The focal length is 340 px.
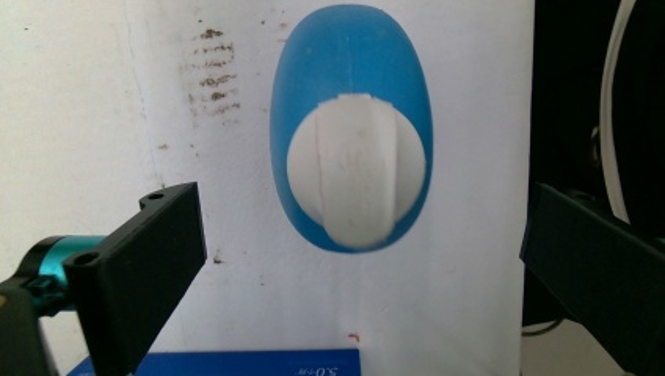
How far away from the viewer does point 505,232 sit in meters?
0.276

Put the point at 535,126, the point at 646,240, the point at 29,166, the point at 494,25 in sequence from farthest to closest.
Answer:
the point at 535,126 → the point at 29,166 → the point at 494,25 → the point at 646,240

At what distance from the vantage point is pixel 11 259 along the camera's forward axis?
28.7 centimetres

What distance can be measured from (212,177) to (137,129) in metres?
0.069

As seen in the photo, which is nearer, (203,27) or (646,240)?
(646,240)

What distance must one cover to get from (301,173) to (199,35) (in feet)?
0.709

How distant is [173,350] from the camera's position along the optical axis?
30.1 cm

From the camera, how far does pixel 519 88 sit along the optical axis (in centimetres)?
25.5

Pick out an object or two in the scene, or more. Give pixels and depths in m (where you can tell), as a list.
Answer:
- box [228, 365]
- cap [356, 184]: 0.084 m

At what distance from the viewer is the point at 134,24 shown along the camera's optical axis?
0.250m

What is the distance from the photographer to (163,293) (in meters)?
0.079

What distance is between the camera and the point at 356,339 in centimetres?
29.6

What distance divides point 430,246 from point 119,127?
265 mm

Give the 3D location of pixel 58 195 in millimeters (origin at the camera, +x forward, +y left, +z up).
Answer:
(276, 224, -6)

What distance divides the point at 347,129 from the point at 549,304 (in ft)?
1.299

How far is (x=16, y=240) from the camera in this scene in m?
0.284

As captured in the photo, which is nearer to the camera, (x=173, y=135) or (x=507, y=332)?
(x=173, y=135)

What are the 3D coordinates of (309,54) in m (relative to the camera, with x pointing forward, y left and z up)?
(0.103, 0.007, 0.041)
